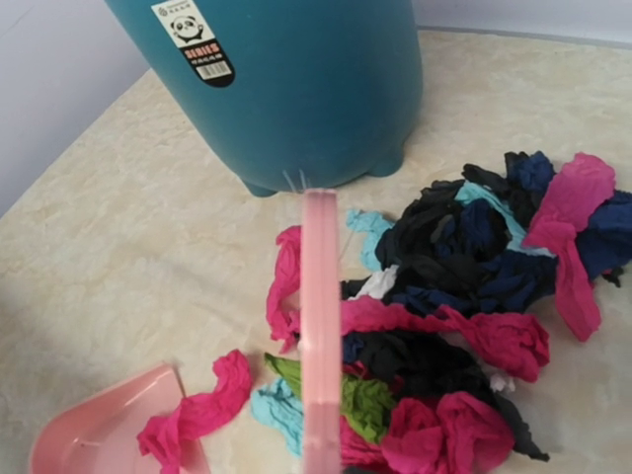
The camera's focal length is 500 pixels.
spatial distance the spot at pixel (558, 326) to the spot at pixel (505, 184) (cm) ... 10.1
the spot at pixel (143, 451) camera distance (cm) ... 32.9
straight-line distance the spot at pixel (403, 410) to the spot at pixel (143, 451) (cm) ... 19.3
